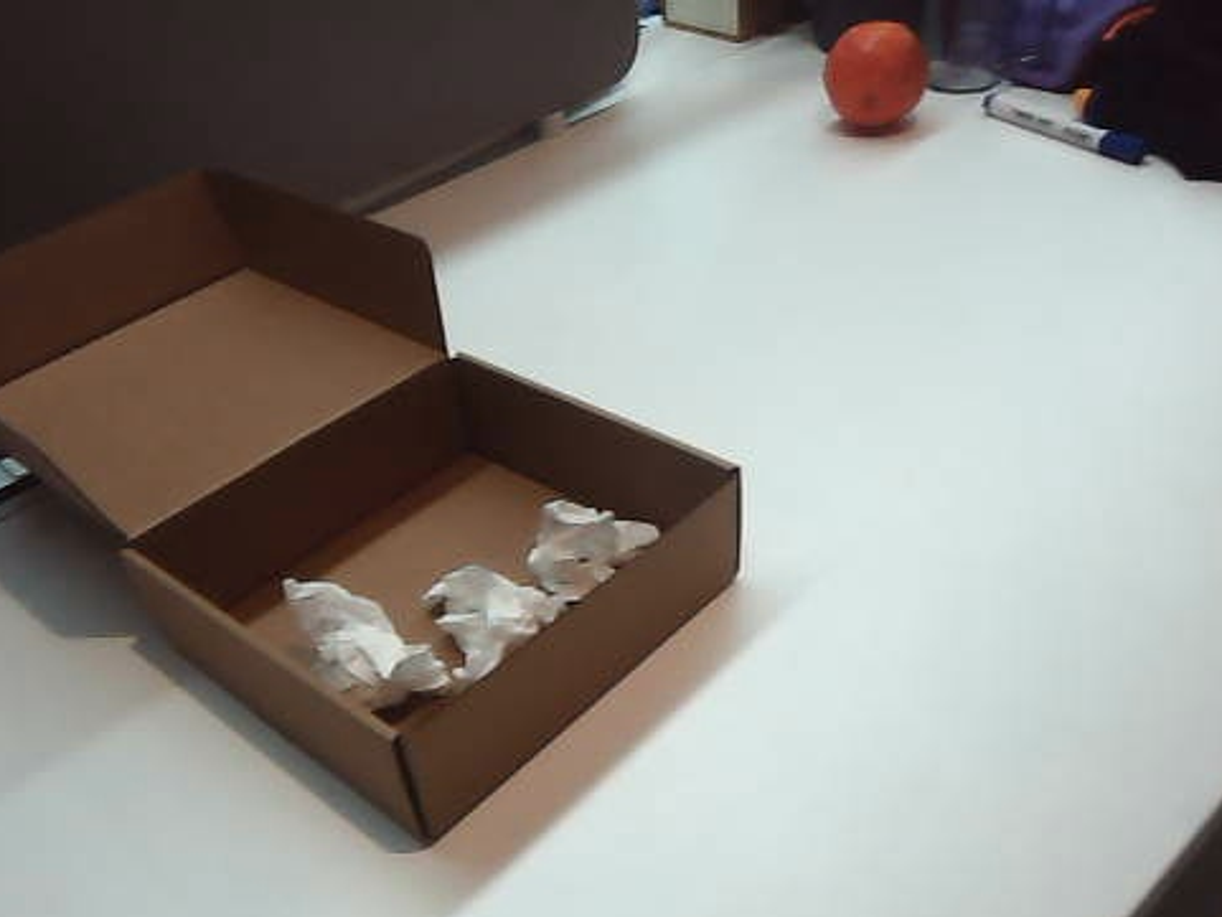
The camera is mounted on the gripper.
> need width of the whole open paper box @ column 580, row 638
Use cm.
Looks like 22.3 cm.
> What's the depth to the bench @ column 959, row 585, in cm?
Around 52.8 cm.
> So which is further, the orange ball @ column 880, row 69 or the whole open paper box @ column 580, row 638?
The orange ball is further.
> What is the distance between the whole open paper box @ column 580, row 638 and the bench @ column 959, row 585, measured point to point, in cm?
Straight line: 18.6 cm.
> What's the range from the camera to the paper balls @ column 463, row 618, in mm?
I'd say 512 mm.
